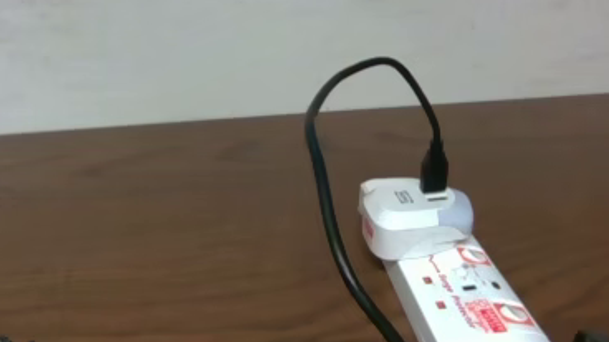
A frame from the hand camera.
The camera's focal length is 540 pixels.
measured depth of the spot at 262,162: 21.1 in.
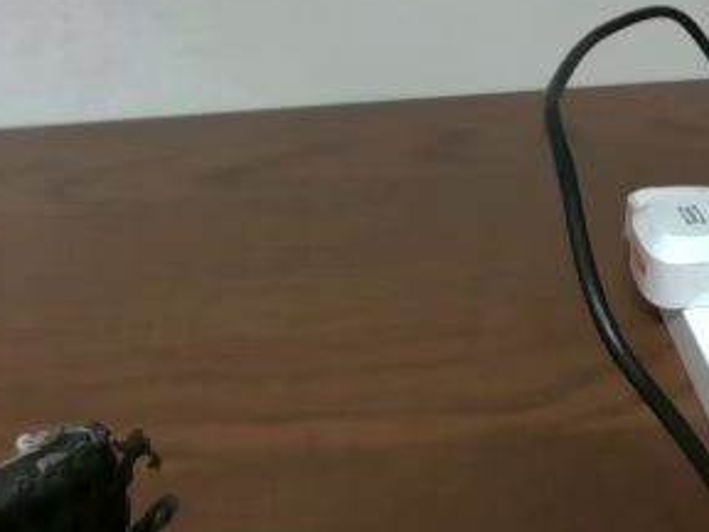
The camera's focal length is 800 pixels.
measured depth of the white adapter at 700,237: 12.7 in.
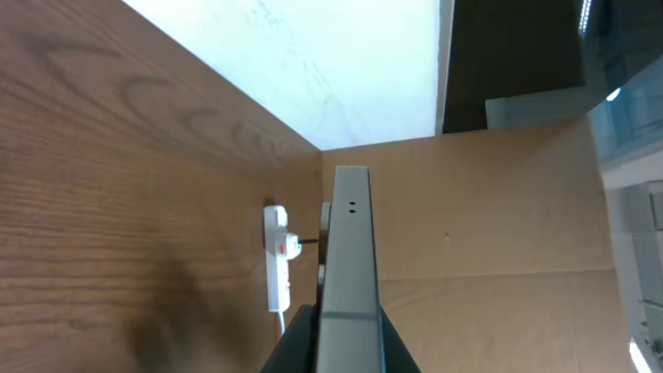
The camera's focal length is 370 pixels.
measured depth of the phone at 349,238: 3.6 in.
